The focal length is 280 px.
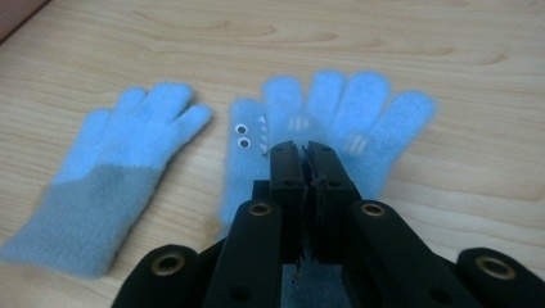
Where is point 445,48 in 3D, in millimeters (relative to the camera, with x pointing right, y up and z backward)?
(126, 78, -201)

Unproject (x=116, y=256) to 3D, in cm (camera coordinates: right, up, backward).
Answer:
(-8.3, -5.5, -14.9)

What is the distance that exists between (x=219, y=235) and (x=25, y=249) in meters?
0.092

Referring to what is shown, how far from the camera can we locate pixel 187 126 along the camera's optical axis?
0.175m

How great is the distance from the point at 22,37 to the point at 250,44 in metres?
0.215

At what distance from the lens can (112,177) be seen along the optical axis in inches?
6.07

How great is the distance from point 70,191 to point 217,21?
6.91 inches

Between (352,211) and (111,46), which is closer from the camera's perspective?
(352,211)

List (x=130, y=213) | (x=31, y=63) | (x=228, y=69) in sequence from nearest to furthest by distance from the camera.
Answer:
1. (x=130, y=213)
2. (x=228, y=69)
3. (x=31, y=63)

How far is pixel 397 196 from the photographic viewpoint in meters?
0.150

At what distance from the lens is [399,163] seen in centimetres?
15.9

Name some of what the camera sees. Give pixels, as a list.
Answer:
- face glove (360, 122)

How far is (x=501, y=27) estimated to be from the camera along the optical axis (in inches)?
8.10

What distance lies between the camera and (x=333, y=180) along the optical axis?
0.265 feet

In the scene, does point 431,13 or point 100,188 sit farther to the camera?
point 431,13

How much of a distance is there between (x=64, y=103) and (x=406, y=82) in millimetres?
248

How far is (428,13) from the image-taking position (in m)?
0.221

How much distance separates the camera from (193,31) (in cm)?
23.7
